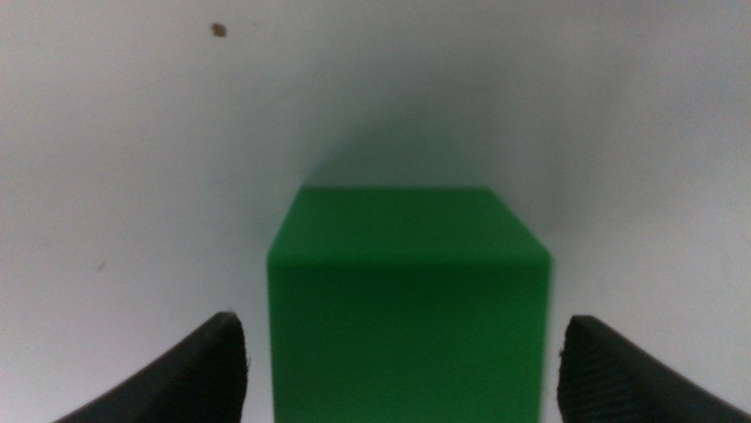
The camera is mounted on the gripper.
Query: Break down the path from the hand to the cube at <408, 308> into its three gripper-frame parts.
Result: Measured from the fingertips in the gripper frame, the cube at <408, 308> lies 0 millimetres right, 15 millimetres up and 7 millimetres back.
